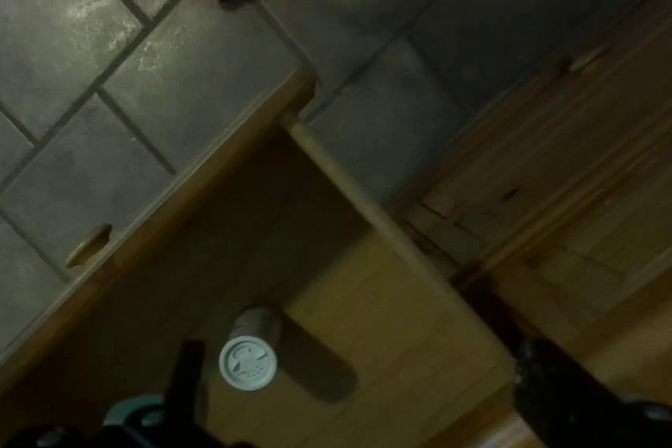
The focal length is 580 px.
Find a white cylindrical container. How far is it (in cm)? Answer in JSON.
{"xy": [247, 360], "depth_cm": 38.9}
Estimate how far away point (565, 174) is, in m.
0.543
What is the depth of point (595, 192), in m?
0.465
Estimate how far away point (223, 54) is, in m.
1.032
